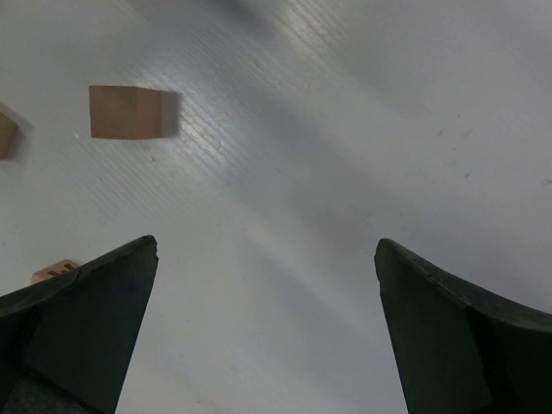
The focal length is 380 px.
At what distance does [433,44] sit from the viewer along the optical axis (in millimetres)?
203

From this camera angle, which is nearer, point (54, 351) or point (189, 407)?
point (54, 351)

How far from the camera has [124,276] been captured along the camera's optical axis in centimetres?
12.0

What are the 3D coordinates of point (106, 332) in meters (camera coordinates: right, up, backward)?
(-0.048, -0.035, -0.108)

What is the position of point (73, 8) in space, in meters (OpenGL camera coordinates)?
(-0.128, 0.126, -0.238)

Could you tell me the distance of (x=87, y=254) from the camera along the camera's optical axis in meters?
0.274

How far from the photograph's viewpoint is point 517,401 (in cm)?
6.3

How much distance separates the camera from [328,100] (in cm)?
22.0

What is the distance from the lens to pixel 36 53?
0.818 feet

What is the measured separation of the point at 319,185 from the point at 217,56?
9.9 cm

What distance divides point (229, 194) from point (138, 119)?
70 millimetres

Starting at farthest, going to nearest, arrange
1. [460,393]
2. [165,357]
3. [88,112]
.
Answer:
[165,357]
[88,112]
[460,393]

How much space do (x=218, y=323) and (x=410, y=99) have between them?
189 mm

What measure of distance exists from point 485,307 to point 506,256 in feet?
0.535

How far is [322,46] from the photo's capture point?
214 millimetres

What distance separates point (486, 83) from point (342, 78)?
77 mm

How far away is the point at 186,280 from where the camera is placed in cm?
26.3

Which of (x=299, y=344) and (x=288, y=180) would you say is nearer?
(x=288, y=180)

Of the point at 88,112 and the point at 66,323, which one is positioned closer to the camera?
the point at 66,323

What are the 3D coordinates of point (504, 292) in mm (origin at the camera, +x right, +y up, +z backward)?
(134, -50, -223)

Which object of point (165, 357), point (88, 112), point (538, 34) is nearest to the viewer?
point (538, 34)

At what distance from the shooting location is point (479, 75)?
202 millimetres

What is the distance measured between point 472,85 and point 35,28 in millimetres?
272
